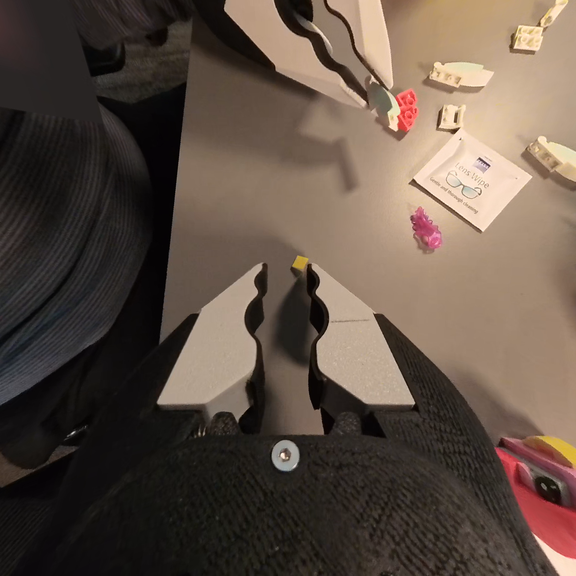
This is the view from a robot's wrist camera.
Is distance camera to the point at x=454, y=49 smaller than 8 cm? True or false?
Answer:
False
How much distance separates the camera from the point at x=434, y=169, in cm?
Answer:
15.9
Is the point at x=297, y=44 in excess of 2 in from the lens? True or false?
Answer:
True
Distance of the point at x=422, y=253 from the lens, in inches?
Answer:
6.0
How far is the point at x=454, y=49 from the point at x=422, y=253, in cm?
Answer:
16.0
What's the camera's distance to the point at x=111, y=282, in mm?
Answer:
221
